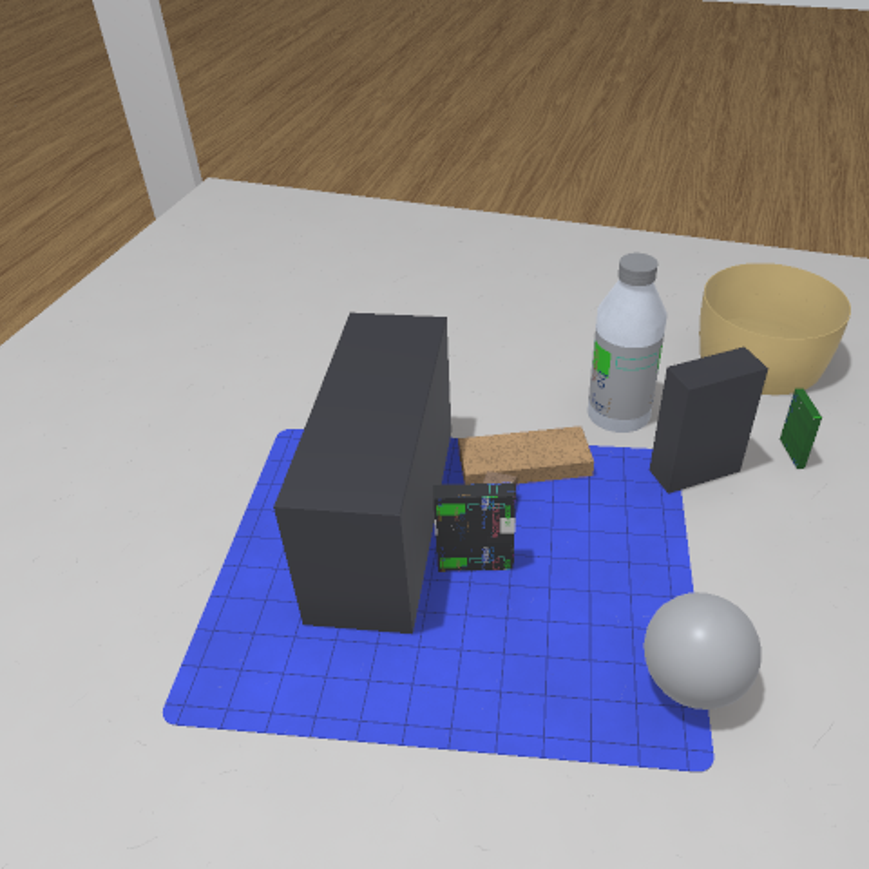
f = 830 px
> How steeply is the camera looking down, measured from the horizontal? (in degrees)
41
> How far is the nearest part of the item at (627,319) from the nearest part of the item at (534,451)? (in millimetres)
27
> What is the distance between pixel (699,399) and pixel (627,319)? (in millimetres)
93
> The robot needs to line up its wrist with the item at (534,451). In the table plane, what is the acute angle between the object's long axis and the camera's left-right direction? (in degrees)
6
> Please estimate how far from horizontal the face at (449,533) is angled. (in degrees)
90
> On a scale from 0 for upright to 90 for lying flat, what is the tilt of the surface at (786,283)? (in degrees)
3
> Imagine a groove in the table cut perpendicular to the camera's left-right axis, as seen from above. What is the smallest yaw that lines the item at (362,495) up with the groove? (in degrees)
10
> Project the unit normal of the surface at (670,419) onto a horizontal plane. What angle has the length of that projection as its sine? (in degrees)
90
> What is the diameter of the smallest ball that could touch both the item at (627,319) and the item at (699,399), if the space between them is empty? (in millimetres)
50
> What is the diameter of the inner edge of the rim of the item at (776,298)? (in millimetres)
129
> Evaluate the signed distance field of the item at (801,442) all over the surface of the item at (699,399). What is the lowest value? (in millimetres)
48
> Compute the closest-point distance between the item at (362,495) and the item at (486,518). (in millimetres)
8
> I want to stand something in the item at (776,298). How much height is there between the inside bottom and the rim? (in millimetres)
60
